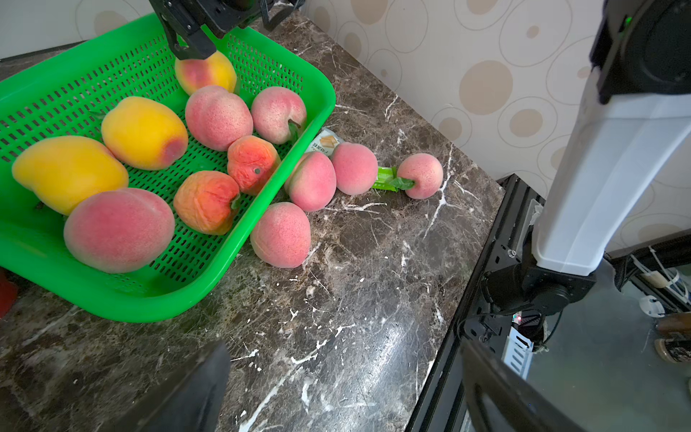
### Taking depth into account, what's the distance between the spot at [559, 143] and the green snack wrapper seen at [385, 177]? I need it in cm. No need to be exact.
39 centimeters.

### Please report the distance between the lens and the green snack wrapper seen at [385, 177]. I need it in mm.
436 millimeters.

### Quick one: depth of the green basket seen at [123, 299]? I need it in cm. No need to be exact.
19 centimeters.

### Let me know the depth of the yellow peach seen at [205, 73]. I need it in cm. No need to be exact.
34 centimeters.

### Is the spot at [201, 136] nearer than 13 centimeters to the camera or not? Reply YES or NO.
NO.

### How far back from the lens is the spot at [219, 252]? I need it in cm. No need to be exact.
23 centimeters.

